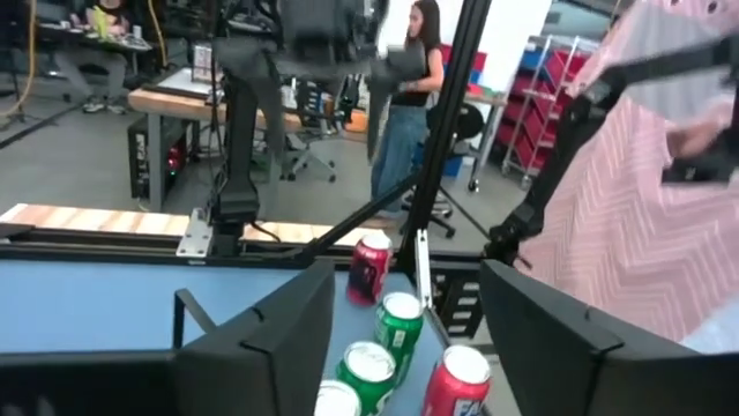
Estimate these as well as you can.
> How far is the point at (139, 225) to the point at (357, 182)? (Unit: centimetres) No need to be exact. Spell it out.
two hundred ninety-one centimetres
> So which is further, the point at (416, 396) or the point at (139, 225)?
the point at (139, 225)
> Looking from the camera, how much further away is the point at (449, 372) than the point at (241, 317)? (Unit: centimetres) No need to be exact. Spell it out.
thirty-four centimetres
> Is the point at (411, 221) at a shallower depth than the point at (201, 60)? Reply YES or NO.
YES
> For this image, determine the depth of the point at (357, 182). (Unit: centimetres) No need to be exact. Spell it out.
three hundred sixty-two centimetres
